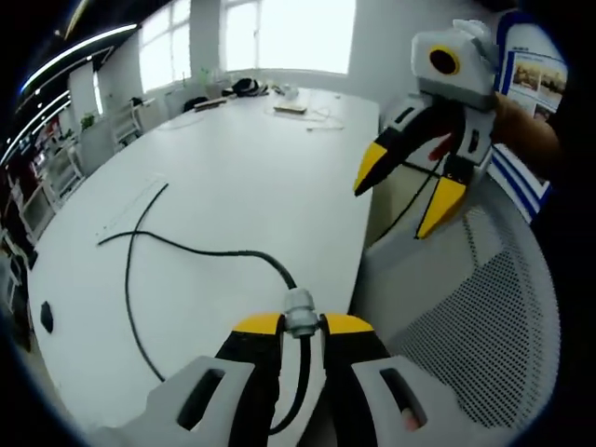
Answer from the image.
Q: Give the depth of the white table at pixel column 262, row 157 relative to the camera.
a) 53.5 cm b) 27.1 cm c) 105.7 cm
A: a)
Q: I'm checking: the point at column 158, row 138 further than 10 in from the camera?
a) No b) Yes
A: b)
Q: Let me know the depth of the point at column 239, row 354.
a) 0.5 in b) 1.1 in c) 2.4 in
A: c)
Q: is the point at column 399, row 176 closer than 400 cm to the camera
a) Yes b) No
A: a)
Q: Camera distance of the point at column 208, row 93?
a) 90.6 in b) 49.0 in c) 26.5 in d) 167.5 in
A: b)
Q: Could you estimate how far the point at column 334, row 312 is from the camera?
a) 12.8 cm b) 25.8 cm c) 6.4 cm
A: b)
